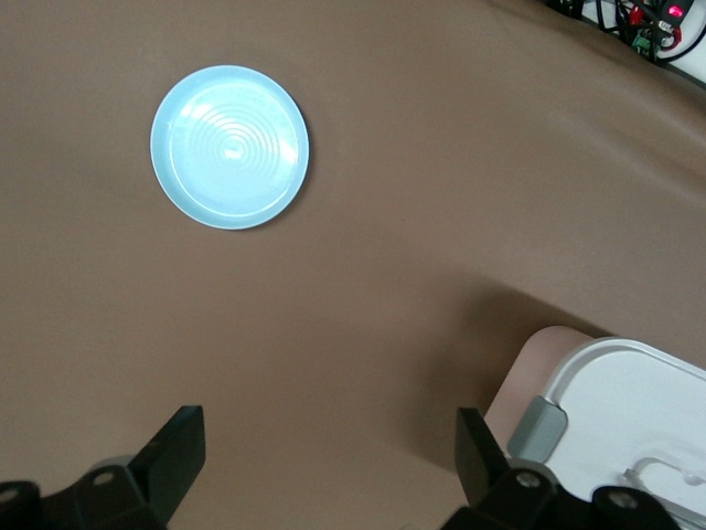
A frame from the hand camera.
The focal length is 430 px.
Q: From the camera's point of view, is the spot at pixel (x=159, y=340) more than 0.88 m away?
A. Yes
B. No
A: B
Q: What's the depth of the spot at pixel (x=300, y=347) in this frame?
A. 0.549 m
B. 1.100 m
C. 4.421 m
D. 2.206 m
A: A
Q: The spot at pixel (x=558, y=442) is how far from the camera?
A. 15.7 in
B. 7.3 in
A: A
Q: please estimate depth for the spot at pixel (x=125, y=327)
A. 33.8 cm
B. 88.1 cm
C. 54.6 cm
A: C
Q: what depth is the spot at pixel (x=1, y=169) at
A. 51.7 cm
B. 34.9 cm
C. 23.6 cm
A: A
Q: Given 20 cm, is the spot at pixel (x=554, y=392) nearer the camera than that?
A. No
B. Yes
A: A
